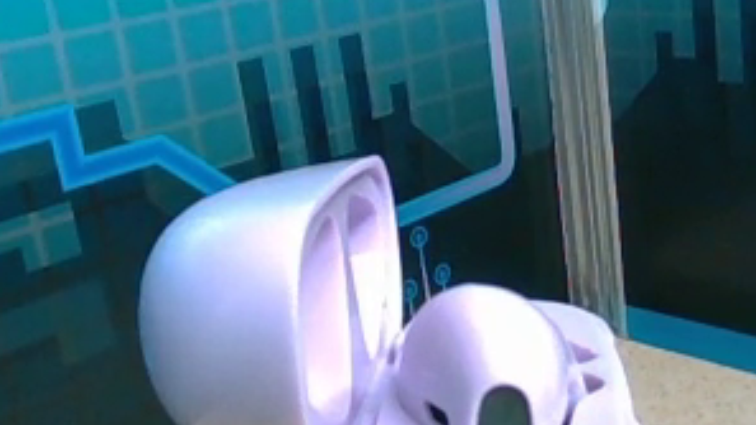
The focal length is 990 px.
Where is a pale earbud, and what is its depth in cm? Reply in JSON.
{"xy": [482, 372], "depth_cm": 6.5}
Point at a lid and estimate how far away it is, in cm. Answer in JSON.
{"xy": [273, 283], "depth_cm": 6.7}
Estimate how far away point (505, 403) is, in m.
0.064
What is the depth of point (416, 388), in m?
0.069
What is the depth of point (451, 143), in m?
0.808
